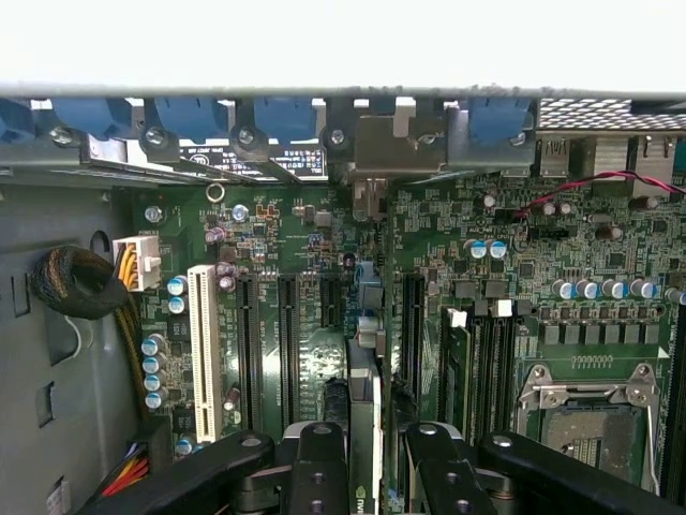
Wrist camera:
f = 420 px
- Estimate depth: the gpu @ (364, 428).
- 13.2 centimetres.
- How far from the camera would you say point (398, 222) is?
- 20.6 centimetres.
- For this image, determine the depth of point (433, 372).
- 21.4 centimetres.
